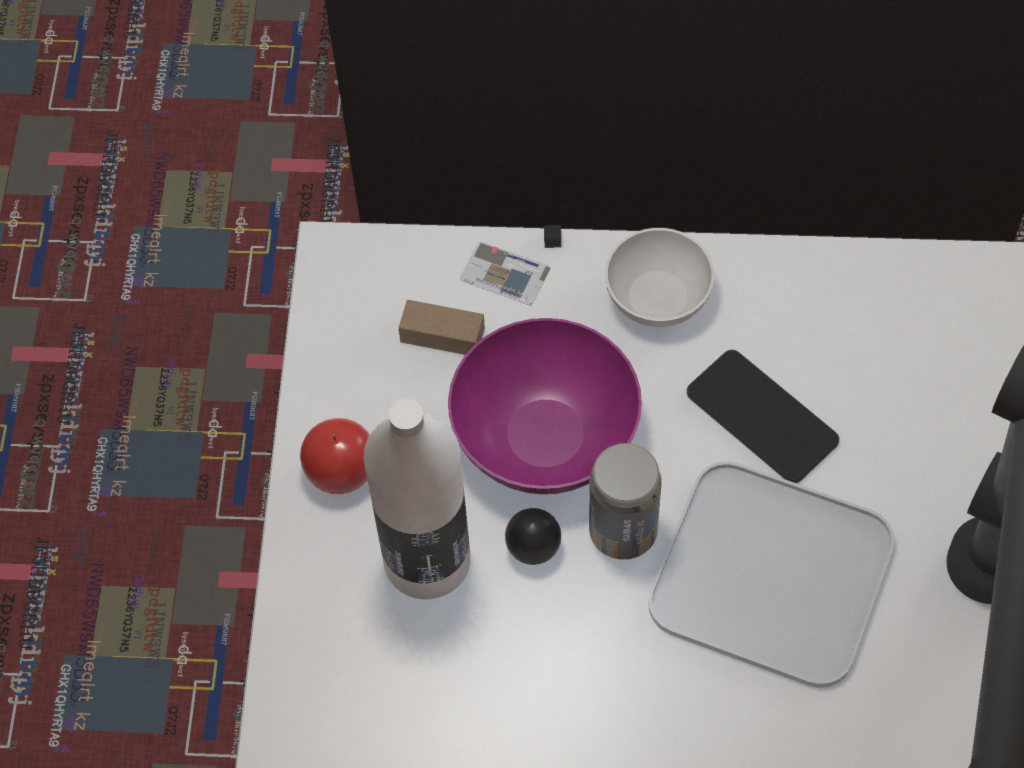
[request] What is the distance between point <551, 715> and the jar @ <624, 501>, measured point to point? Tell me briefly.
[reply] The vector from point <551, 715> to the jar @ <624, 501> has a length of 0.22 m.
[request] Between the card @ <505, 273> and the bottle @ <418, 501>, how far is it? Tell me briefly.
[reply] The Euclidean distance from the bottle @ <418, 501> to the card @ <505, 273> measures 0.45 m.
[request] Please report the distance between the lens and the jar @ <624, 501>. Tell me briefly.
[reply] Relative to the camera, the jar @ <624, 501> sits at a depth of 2.03 m.
